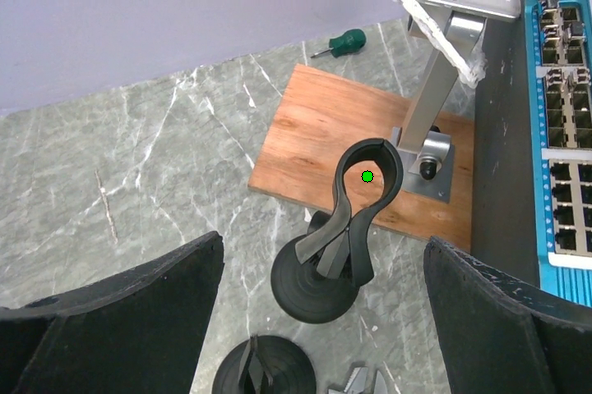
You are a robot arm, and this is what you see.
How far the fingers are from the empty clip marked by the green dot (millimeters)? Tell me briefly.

354 mm in a straight line.

